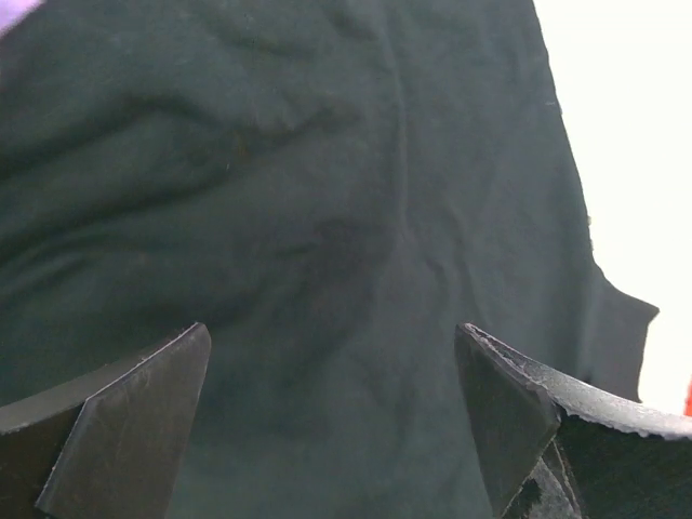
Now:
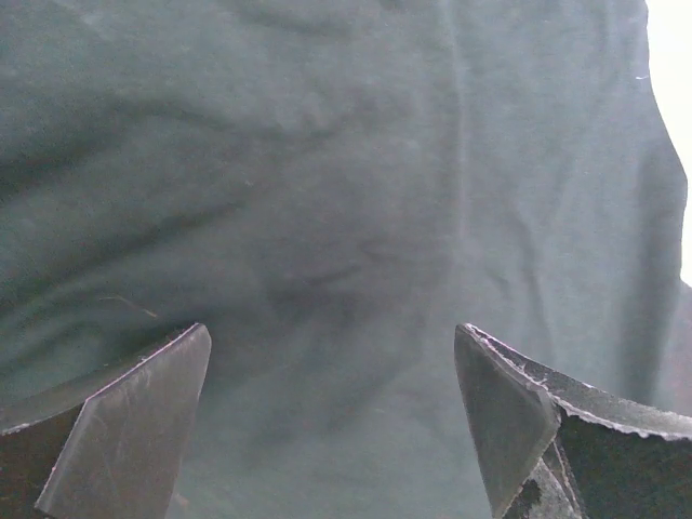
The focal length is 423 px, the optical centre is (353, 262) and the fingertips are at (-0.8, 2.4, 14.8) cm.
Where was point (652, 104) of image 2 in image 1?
[560, 125]
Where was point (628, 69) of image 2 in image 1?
[538, 96]
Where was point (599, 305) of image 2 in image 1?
[526, 294]
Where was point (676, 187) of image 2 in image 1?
[583, 194]
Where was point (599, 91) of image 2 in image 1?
[514, 112]
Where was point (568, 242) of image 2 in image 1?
[494, 236]
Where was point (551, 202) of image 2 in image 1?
[478, 201]
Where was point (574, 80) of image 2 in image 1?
[493, 102]
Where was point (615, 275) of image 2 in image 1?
[538, 267]
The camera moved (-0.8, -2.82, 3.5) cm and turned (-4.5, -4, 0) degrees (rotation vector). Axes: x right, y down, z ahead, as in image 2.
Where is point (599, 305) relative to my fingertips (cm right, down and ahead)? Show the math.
In image 1: (526, 294)
Lens distortion: small
Without the rotation = (526, 294) rotated by (4.5, 4, 0) degrees = (561, 261)
Shift in y = 261 - 305 = -44 px
Pixels from centre = 261 - 262 = -1 px
Depth = (focal length * move down - pixels from centre * move ahead) / shift = (423 * (-2.82) - (-1) * 3.5) / (-44) = (-1192.86 - (-3.5)) / (-44) = -1189.36 / (-44) = 27.0 cm
Right of the camera ~ 15.9 cm
Down from the camera ~ 2.7 cm
Offset = (right, down, depth) - fingertips = (15.9, 2.7, 27.0) - (-0.8, 2.4, 14.8) = (16.7, 0.3, 12.2) cm
Is that point where the fingertips would close? no
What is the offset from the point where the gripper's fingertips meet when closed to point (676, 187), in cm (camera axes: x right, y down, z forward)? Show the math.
In image 1: (583, 194)
Lens distortion: small
Without the rotation = (583, 194) rotated by (4.5, 4, 0) degrees = (627, 156)
Shift in x = 627 - 676 = -49 px
Pixels from centre = 627 - 353 = 274 px
Depth = (focal length * move right - pixels from centre * move ahead) / shift = (423 * (-0.8) - 274 * 3.5) / (-49) = (-338.4 - 959) / (-49) = -1297.4 / (-49) = 26.5 cm
Right of the camera ~ 20.6 cm
Down from the camera ~ -4.8 cm
Offset = (right, down, depth) - fingertips = (20.6, -4.8, 26.5) - (-0.8, 2.4, 14.8) = (21.4, -7.2, 11.7) cm
Is that point where the fingertips would close? no
